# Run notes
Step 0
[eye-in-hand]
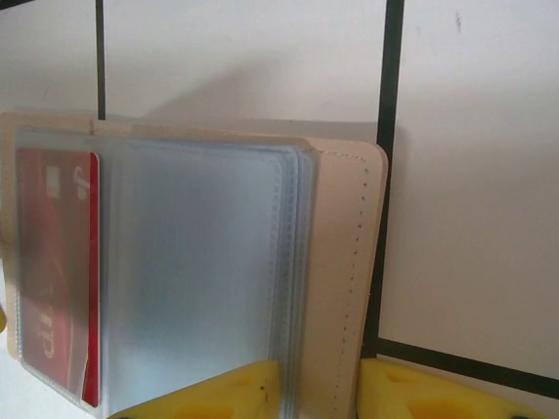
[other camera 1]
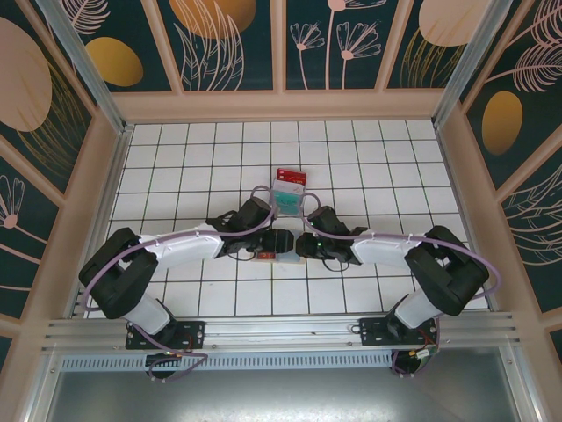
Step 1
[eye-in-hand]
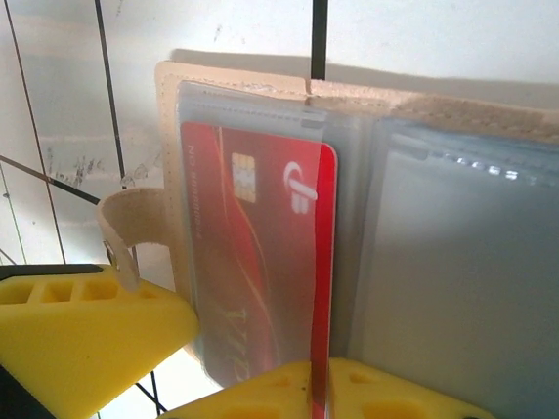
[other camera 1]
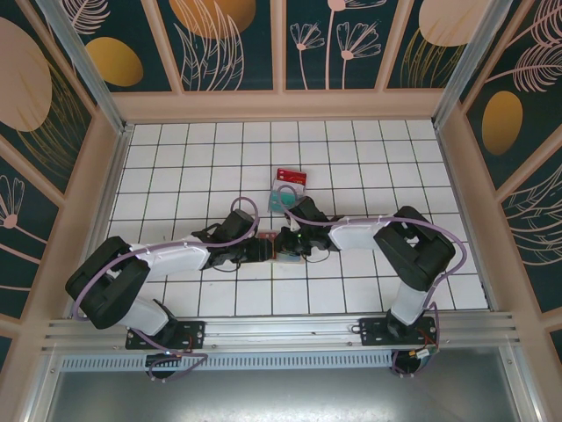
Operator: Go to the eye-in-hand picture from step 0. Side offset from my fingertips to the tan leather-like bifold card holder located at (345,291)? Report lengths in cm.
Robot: Right by 0.5 centimeters
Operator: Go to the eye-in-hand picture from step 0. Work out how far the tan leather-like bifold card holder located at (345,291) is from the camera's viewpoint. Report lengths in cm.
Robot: 8.5 centimeters
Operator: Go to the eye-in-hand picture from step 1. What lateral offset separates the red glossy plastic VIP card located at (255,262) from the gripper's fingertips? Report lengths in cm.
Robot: Left by 1.6 centimeters
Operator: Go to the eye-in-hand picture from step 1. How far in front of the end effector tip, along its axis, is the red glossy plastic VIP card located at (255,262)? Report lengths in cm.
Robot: 1.5 centimeters
